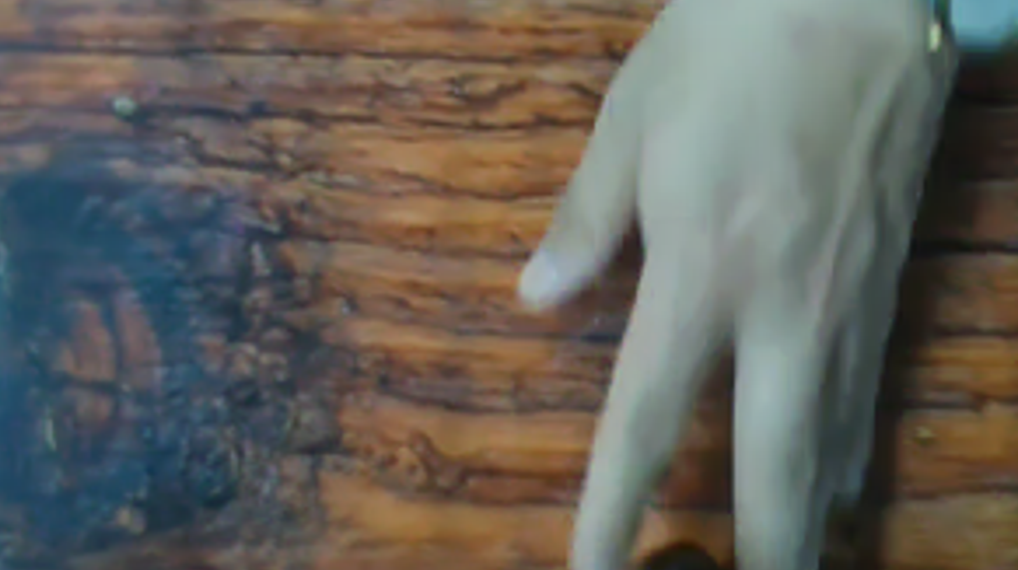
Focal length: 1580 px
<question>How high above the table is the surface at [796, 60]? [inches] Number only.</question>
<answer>2.7</answer>
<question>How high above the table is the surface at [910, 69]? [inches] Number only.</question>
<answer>2.7</answer>
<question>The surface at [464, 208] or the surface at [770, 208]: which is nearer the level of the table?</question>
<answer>surface at [464, 208]</answer>
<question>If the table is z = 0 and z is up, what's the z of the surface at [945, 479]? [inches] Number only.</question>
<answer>0.0</answer>
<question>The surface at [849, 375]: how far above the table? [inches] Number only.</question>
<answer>1.9</answer>
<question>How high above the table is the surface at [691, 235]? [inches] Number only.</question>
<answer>2.4</answer>
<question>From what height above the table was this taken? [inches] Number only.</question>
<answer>17.3</answer>
